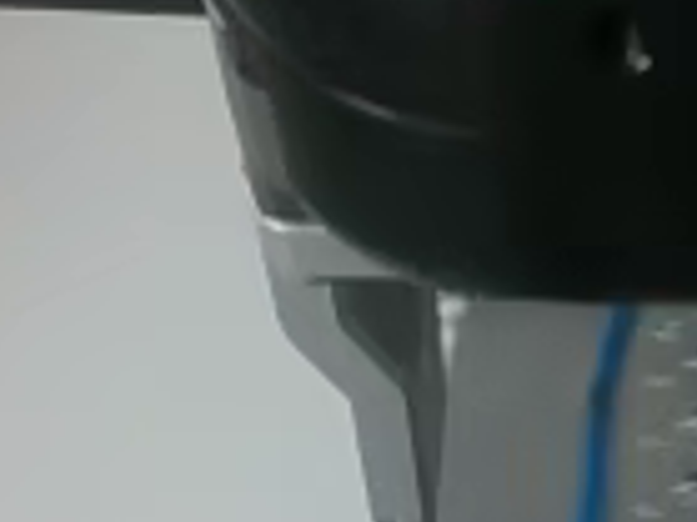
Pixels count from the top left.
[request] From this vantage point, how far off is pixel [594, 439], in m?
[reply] Approx. 0.317 metres
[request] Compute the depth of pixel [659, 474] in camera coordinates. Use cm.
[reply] Approx. 31.2 centimetres
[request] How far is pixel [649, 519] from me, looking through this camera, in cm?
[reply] Approx. 30.2 centimetres
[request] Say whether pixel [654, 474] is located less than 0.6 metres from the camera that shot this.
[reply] Yes
